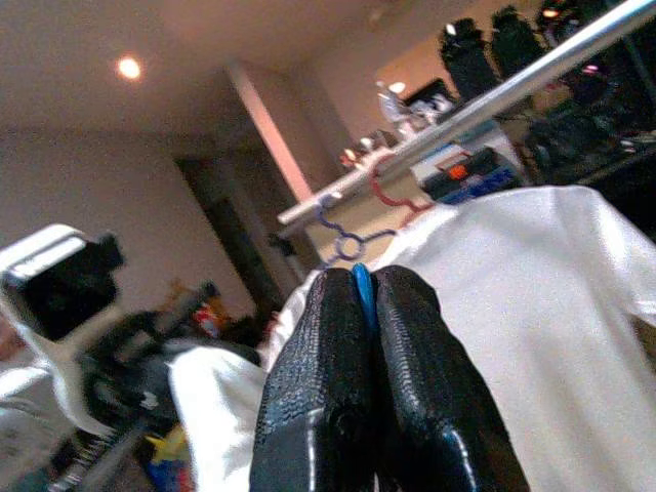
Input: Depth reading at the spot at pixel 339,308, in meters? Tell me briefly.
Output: Roughly 0.075 m from the viewpoint.
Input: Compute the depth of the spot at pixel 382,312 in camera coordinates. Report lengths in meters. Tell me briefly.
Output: Roughly 0.077 m from the viewpoint.
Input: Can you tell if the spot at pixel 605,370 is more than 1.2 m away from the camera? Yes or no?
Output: No
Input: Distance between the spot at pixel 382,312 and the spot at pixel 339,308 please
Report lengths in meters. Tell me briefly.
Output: Just about 0.008 m.
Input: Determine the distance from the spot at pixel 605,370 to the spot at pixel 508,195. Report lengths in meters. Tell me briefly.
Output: roughly 0.242 m
